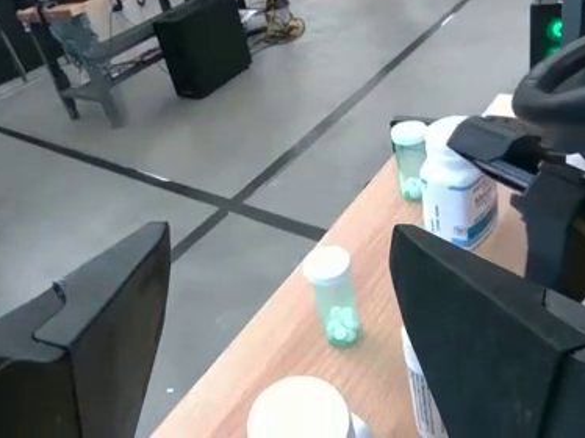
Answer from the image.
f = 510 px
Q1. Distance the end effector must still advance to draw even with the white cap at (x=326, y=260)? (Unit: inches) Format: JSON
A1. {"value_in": 6.3}

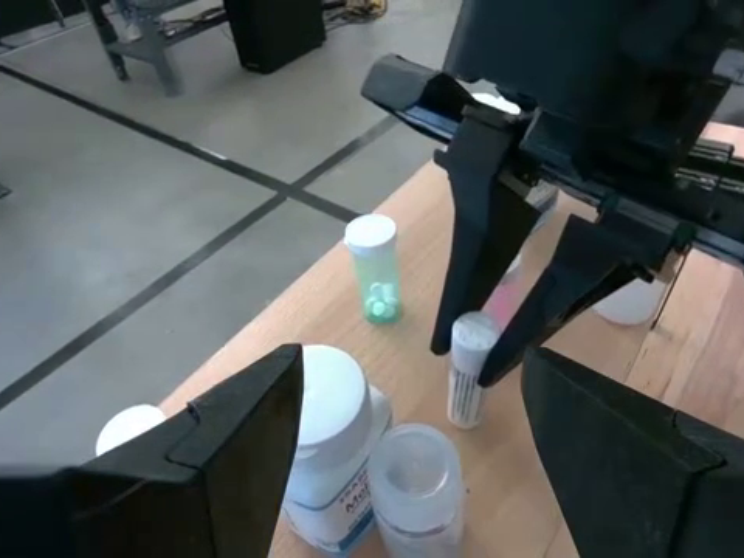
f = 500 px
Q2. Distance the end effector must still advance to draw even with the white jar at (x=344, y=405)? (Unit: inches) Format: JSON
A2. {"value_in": 1.7}

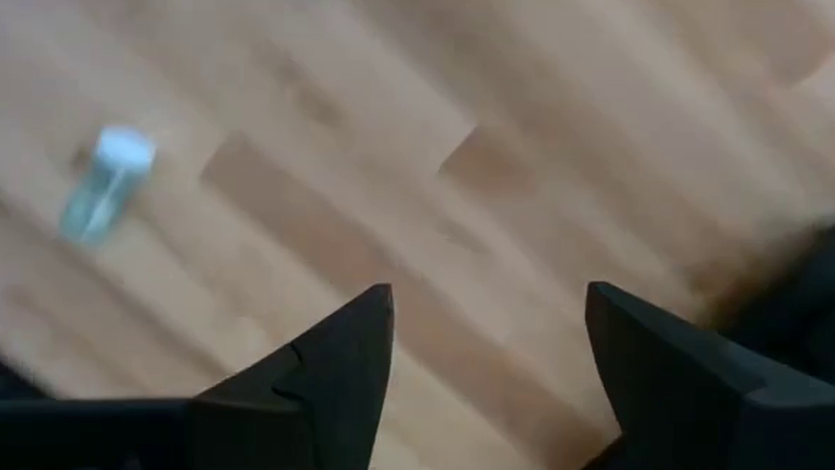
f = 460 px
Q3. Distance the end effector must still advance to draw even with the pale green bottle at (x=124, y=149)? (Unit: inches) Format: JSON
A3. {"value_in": 6.5}

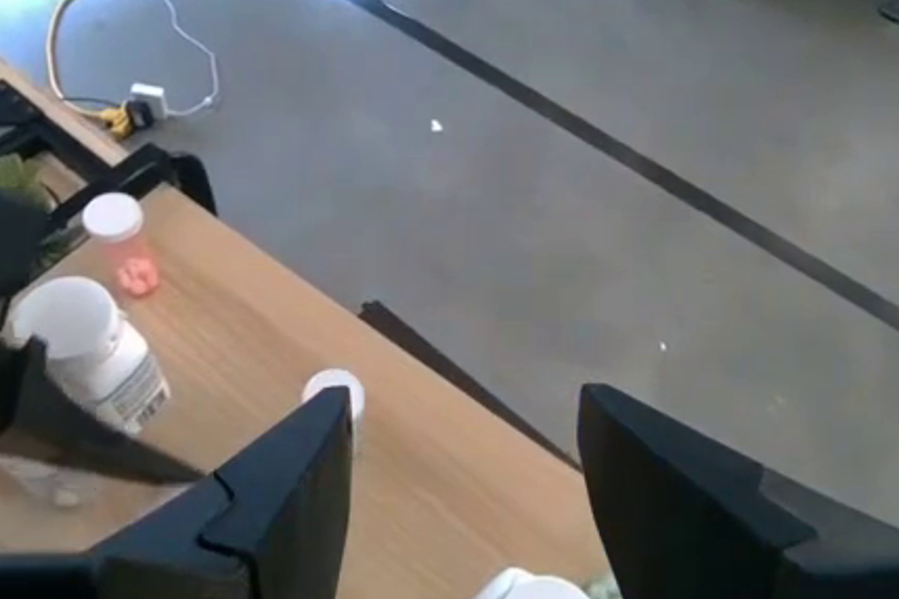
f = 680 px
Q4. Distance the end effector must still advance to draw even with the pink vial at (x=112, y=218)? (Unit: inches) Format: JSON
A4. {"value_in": 8.8}

